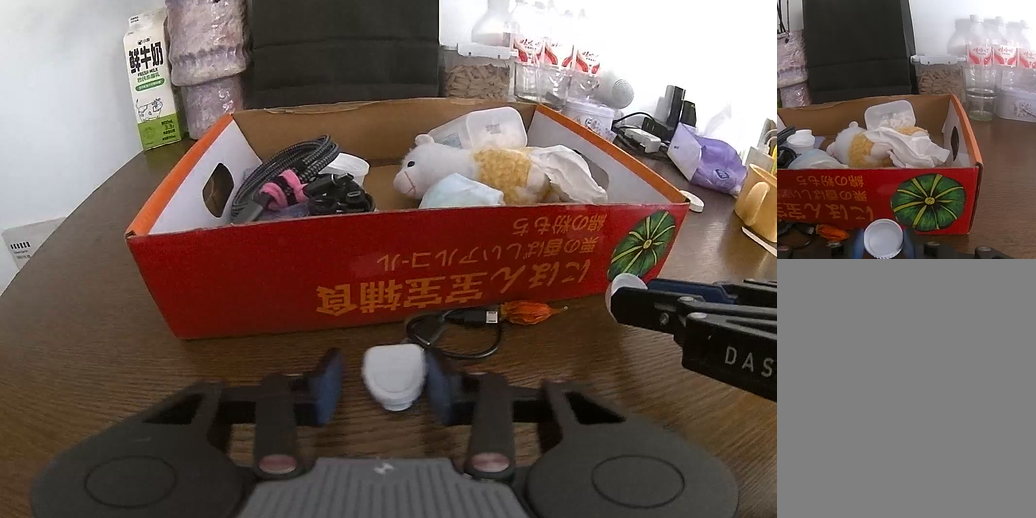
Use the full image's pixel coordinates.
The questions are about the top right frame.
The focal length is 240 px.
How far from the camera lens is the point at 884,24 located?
1.554ft

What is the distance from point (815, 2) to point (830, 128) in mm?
340

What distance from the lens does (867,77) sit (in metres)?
0.53

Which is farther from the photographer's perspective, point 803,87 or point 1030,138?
point 803,87

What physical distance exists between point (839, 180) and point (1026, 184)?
218 mm

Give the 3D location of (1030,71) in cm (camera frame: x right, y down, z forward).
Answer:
(29.9, -15.2, 50.4)

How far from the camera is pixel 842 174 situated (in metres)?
0.17

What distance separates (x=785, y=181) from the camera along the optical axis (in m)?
0.18

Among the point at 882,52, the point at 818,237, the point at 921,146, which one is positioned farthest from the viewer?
the point at 882,52

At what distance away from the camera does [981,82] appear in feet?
1.65

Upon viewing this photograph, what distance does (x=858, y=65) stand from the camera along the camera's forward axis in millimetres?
524

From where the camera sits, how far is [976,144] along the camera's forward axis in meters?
0.19

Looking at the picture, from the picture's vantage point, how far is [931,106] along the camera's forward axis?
380 millimetres

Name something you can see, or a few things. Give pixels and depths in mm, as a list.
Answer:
- round white bottle cap [883,241]: 132 mm

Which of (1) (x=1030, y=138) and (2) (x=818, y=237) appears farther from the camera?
(1) (x=1030, y=138)

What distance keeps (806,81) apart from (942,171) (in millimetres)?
541

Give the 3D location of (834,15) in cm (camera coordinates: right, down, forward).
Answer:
(-15.9, -28.0, 49.5)

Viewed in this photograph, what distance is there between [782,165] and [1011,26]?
57.1cm
